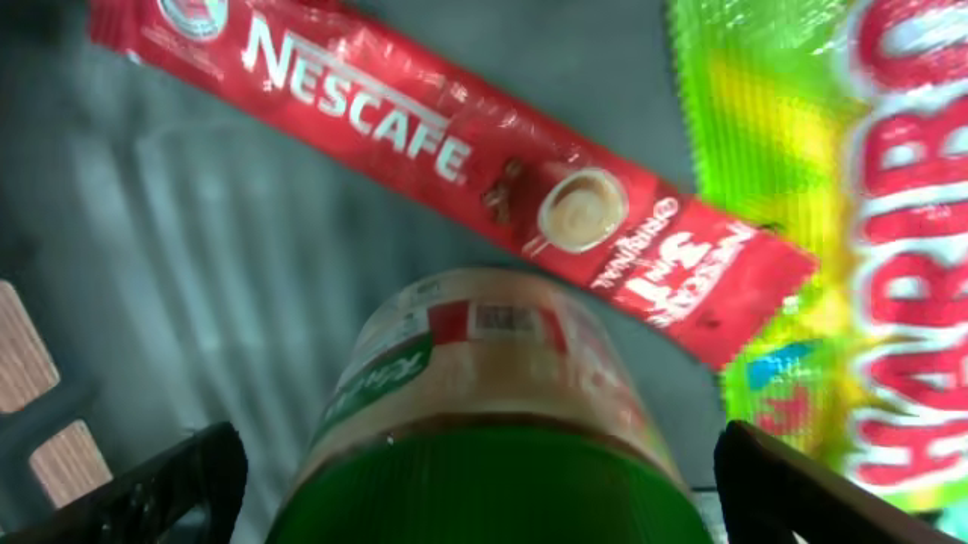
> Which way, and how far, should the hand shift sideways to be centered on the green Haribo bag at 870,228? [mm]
Right 77 mm
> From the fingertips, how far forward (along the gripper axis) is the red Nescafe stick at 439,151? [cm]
3.4 cm
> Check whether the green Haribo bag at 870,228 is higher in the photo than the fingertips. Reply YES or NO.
YES
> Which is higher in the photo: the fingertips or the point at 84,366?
The point at 84,366
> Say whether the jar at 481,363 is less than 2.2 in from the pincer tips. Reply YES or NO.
YES
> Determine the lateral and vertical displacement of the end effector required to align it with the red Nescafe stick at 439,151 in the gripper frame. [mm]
Left 9 mm; up 50 mm
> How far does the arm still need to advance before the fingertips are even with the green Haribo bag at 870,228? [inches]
0.8 in
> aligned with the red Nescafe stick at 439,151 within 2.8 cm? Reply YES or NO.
NO
